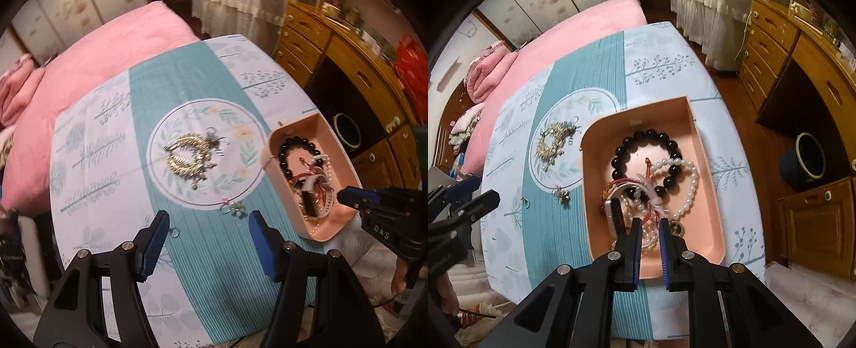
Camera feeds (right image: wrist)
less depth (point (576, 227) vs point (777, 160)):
point (576, 227)
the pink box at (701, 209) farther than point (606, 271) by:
11.2 cm
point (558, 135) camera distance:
24.2 cm
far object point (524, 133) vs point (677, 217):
point (524, 133)
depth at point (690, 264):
7.2 cm
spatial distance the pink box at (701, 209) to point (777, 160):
94.3 cm
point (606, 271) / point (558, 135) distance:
25.4 cm
